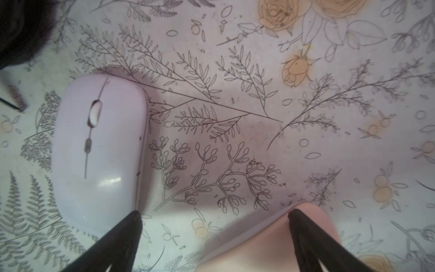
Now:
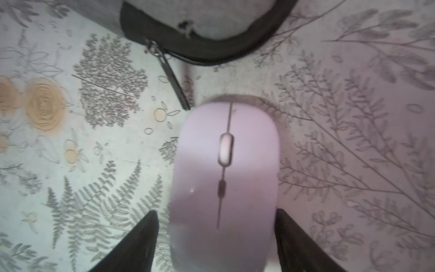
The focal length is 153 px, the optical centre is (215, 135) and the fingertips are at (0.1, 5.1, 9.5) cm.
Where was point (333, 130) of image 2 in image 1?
[130, 75]
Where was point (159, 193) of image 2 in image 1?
[38, 189]
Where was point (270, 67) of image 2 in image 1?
[65, 49]
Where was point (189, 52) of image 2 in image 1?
out of view
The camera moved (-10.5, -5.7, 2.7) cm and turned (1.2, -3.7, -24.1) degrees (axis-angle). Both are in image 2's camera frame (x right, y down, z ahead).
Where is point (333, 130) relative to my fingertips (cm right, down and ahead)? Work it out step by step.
In image 1: (130, 75)
Lens distortion: small
With the camera's turn undone = (130, 75) rotated by (-1.2, 3.7, 24.1) degrees = (173, 54)
Parallax in x = 173 - 333 = -160 px
Pixels from centre = 173 - 215 = -42 px
Depth = (focal length * move right - pixels from centre * move ahead) / parallax = (153 * (-10.5) - (-42) * 2.7) / (-160) = (-1606.5 - (-113.4)) / (-160) = -1493.1 / (-160) = 9.3 cm
Right of the camera = (x - centre x) * depth / focal length = (333 - 215) * 9.3 / 153 = 7.2 cm
Down from the camera = (y - centre y) * depth / focal length = (130 - 135) * 9.3 / 153 = -0.3 cm
Offset = (right, down, depth) - fingertips = (7.2, -0.3, 9.3) - (0.1, 5.1, 9.5) = (7.1, -5.4, -0.2) cm
Would the fingertips close on that exact spot? no
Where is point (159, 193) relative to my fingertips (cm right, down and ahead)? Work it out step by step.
In image 1: (38, 189)
Lens distortion: small
With the camera's turn undone = (38, 189) rotated by (-1.2, 3.7, 24.1) degrees = (52, 119)
Parallax in x = 52 - 159 = -107 px
Pixels from centre = 52 - 215 = -163 px
Depth = (focal length * move right - pixels from centre * move ahead) / parallax = (153 * (-10.5) - (-163) * 2.7) / (-107) = (-1606.5 - (-440.1)) / (-107) = -1166.4 / (-107) = 10.9 cm
Right of the camera: about -4.0 cm
Down from the camera: about 3.9 cm
Offset = (right, down, depth) - fingertips = (-4.0, 3.9, 10.9) - (0.1, 5.1, 9.5) = (-4.1, -1.2, 1.4) cm
Would the fingertips close on that exact spot? no
